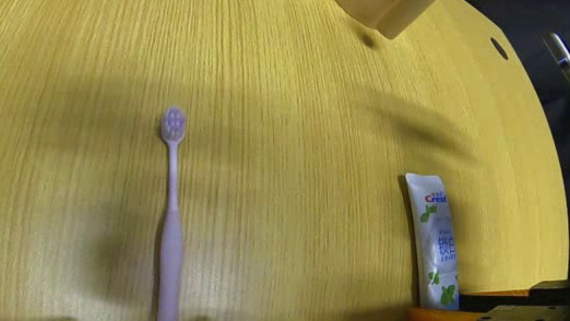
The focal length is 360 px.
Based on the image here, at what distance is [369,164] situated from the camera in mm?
219

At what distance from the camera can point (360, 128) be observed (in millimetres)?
228

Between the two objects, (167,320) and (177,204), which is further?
(177,204)

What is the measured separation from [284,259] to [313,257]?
1.8 cm

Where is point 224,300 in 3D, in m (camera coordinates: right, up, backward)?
(-0.025, -0.073, -0.146)

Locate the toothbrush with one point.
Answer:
[167, 262]

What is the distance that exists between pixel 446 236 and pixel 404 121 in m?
0.098

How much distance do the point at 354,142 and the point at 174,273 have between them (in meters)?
0.142

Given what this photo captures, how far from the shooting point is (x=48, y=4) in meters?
0.160

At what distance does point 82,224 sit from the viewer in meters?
0.128

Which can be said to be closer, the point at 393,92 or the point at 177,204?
the point at 177,204

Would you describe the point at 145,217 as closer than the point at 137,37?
Yes

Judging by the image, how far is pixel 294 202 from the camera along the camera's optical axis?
0.182 meters

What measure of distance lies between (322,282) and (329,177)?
66mm

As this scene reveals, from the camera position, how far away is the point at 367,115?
0.775ft

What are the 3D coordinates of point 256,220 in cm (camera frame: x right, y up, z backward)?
(-1.4, -3.3, -16.8)

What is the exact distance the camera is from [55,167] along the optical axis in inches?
5.16

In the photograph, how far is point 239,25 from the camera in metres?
0.216
